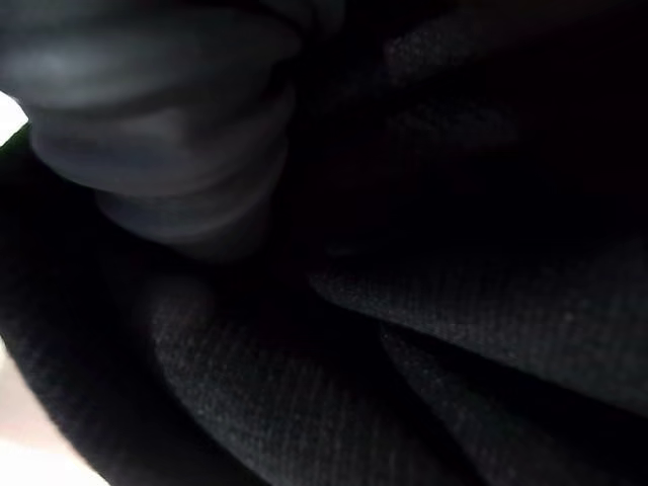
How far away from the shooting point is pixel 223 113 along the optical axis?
60 millimetres

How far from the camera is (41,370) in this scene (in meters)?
0.063

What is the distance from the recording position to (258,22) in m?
0.056

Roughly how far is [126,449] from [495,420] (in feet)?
0.230

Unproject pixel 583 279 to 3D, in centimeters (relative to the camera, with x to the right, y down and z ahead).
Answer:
(4.5, 0.4, 5.4)

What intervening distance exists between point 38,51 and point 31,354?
0.183 feet

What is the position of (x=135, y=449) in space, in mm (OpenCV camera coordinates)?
(-35, 38, 62)

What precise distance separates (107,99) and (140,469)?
67 mm

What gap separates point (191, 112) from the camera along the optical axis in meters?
0.057

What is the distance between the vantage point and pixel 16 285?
0.064 meters

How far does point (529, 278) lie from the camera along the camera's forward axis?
0.192 feet

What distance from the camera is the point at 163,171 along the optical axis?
61 mm

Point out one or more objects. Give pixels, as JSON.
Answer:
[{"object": "black garment", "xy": [456, 305]}]

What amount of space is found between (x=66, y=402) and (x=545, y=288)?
9.3 centimetres

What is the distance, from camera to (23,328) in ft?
0.210
